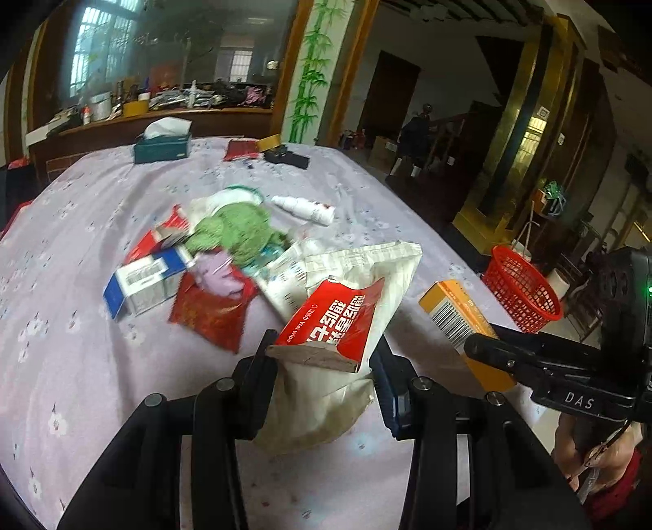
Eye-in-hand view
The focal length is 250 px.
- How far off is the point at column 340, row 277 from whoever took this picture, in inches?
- About 5 in from the camera.
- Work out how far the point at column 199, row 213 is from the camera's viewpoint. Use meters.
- Estimated at 0.27 m.
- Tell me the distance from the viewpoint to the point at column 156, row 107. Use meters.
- The point at column 156, row 107 sits about 0.63 m away.
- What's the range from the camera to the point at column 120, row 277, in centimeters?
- I'd estimate 17 cm.
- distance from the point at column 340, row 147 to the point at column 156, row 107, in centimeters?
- About 378 cm apart.
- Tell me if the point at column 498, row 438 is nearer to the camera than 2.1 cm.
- No.
